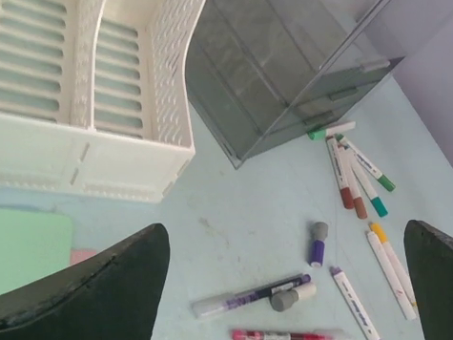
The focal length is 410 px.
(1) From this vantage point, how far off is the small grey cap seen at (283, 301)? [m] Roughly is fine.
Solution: 0.40 m
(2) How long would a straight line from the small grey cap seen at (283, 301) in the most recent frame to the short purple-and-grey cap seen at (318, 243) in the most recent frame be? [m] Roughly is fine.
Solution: 0.10 m
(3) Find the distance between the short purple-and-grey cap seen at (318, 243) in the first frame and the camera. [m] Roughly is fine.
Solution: 0.47 m
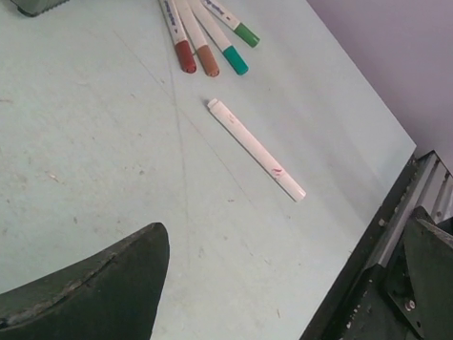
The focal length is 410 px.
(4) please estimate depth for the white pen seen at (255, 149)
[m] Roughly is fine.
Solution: 0.38 m
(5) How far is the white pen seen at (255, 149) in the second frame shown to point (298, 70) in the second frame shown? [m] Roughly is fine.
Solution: 0.20 m
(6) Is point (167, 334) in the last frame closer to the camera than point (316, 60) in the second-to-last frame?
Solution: yes
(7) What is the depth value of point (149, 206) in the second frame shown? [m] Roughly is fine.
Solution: 0.29 m
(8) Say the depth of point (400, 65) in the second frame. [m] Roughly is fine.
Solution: 0.68 m
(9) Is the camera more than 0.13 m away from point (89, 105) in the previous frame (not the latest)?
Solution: yes
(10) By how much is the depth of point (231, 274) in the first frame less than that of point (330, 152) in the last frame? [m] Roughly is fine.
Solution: 0.06 m
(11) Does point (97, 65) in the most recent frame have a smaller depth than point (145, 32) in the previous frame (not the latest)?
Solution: yes
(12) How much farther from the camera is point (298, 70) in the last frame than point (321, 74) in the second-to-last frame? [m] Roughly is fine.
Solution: 0.15 m
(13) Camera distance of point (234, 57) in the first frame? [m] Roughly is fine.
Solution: 0.45 m
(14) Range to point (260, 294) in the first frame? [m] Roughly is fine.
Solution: 0.40 m
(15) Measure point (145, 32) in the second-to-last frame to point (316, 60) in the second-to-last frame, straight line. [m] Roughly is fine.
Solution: 0.24 m
